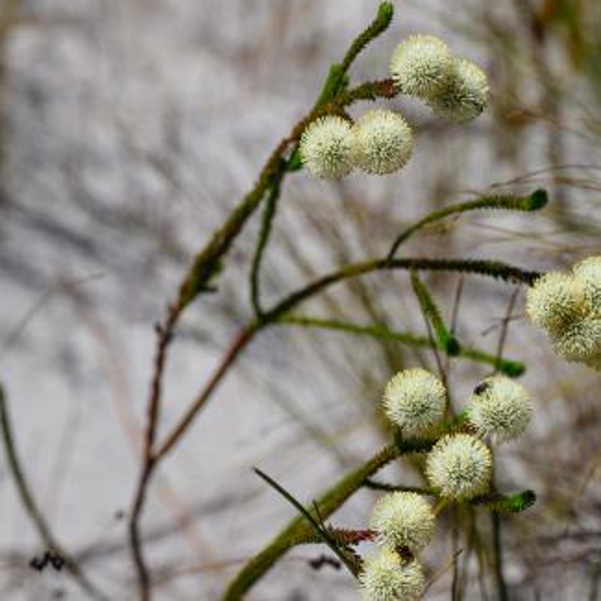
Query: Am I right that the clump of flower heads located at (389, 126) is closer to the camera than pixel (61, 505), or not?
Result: yes
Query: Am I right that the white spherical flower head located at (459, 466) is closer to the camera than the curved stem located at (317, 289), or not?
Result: yes
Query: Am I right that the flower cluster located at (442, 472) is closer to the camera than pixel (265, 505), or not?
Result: yes
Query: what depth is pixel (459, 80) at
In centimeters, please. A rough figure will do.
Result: Maybe 28 cm.
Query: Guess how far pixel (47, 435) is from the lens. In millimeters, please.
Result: It's about 451 mm away.
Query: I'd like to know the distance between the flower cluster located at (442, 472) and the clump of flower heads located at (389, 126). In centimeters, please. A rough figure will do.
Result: It comes to 5 cm.
